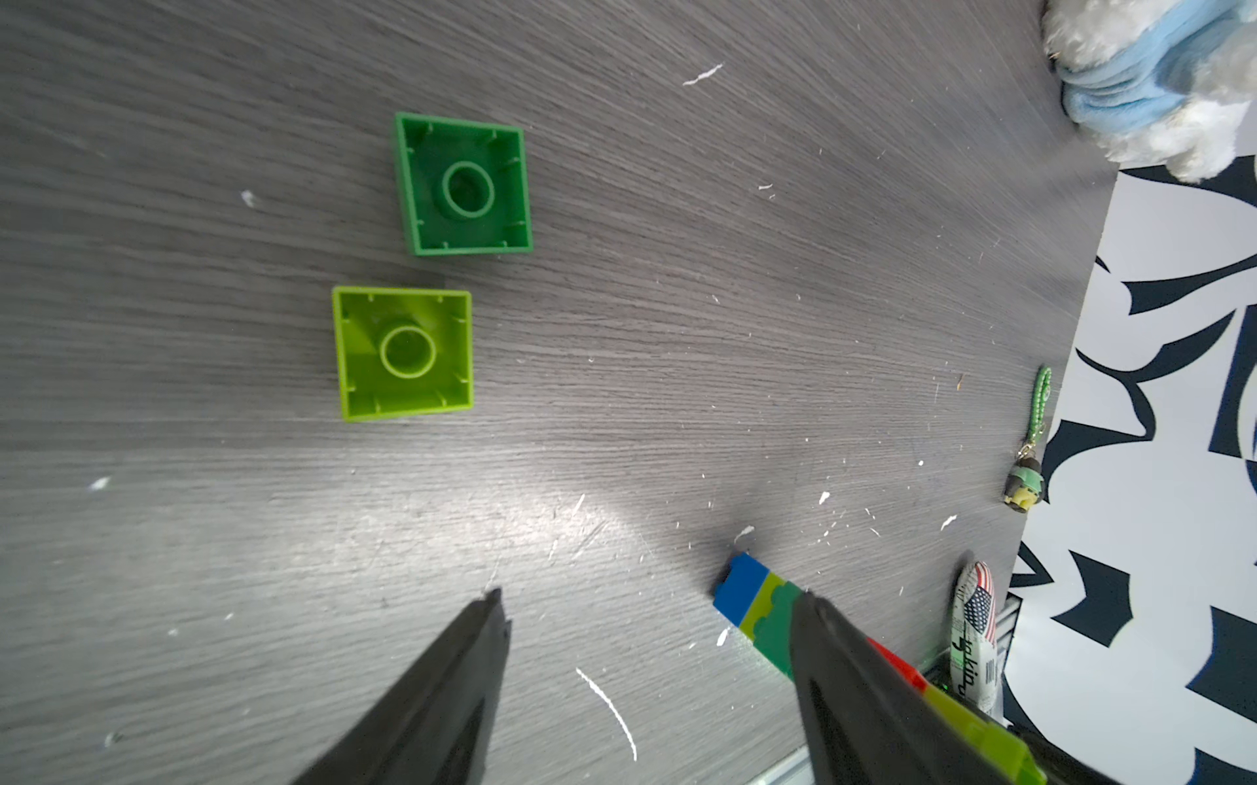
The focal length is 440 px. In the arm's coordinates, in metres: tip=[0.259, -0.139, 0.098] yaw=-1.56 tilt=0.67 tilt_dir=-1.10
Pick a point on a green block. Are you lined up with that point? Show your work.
Green block: pixel (460, 161)
Spot straight below the gripper: (509, 486)
Offset right in the picture ~ -0.015 m
Offset up in the picture ~ 0.099 m
Picture right, in the arm's axes = (cos(yaw), sin(yaw)) = (cos(-1.56), sin(-1.56)) = (0.011, -1.000)
Picture up, in the arm's axes = (-sin(yaw), cos(yaw)) = (1.000, 0.011)
Move = offset right * picture right + offset up * picture up = -0.015 * (0.011, -1.000) + 0.099 * (1.000, 0.011) = (0.099, 0.016) m
Target = tip + move = (0.259, -0.139) + (0.099, 0.016) = (0.358, -0.123) m
Distance to move = sqrt(0.099**2 + 0.016**2) = 0.100 m
Lined up (within 0.02 m)? 0.100 >= 0.02, so no
